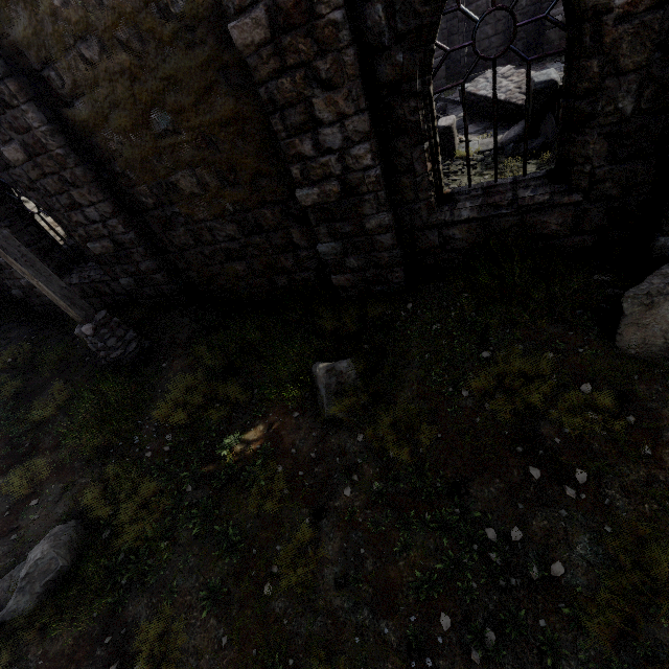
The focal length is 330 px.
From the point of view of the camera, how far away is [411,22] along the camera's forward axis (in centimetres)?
369

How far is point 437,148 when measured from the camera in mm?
4781

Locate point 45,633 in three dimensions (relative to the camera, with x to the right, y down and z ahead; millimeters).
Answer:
(-3588, 3718, 4152)

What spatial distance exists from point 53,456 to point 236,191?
597cm

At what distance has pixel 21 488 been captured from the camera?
5680 millimetres

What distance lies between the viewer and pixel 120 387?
21.2ft

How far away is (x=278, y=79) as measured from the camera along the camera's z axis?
4.16m

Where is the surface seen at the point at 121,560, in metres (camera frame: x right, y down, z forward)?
(-2.93, 3.11, 4.60)

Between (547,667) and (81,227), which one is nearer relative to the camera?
(547,667)

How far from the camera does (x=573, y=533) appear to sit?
301 cm

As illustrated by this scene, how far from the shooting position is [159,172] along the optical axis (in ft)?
19.6

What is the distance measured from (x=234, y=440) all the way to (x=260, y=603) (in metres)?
2.19

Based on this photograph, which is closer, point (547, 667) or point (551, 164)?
point (547, 667)

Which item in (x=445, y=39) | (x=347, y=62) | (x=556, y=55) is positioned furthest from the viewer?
(x=445, y=39)

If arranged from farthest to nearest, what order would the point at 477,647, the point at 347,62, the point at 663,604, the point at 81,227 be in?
1. the point at 81,227
2. the point at 347,62
3. the point at 477,647
4. the point at 663,604

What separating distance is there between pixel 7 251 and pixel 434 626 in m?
8.07

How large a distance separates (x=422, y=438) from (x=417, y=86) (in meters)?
4.37

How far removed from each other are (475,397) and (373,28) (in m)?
4.47

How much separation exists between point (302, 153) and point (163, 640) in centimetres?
622

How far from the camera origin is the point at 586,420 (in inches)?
140

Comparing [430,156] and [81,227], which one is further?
[81,227]

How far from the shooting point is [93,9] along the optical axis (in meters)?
4.45

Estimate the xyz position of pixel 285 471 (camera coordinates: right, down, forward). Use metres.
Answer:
(-0.70, 1.99, 4.84)
